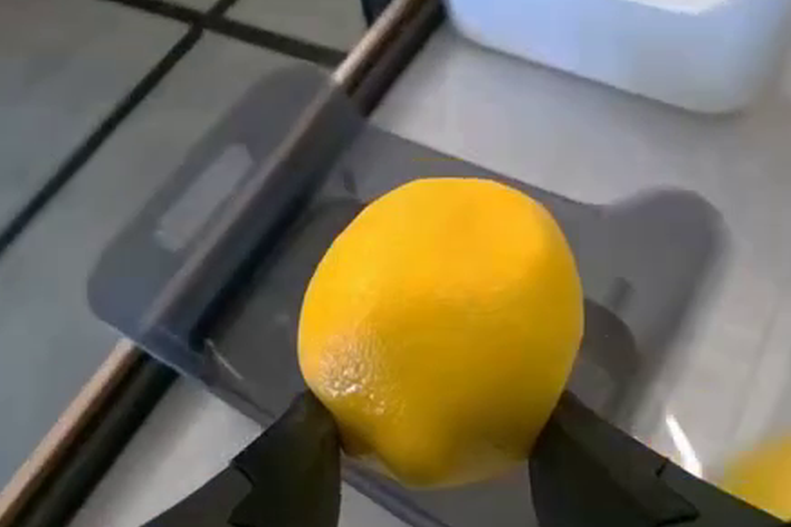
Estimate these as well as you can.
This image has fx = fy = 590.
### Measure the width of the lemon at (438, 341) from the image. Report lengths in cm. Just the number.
4

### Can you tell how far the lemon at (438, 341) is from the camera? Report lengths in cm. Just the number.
8

